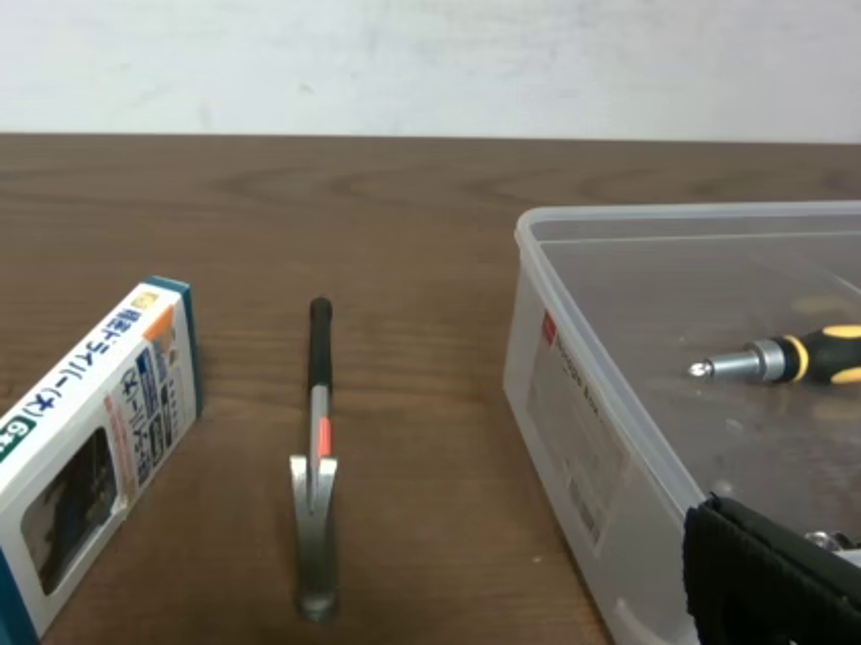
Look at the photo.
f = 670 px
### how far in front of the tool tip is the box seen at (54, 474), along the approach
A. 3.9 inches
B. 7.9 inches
A. 3.9 inches

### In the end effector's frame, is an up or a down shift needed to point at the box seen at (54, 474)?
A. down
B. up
A. down

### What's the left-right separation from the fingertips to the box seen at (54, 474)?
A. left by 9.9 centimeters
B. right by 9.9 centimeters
A. left by 9.9 centimeters

